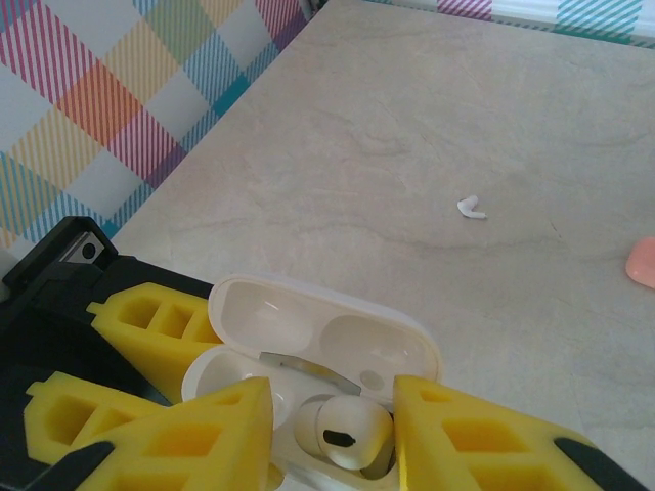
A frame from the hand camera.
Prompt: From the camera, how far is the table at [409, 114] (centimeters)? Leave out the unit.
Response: 53.0

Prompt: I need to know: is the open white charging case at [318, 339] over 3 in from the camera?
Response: yes

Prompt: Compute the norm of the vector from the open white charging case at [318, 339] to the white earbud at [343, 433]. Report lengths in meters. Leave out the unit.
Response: 0.022

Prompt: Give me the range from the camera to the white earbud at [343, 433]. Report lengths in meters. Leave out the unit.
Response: 0.085

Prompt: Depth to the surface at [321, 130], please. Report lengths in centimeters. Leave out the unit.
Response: 57.1

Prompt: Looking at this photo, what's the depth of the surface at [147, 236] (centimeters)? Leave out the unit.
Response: 59.2

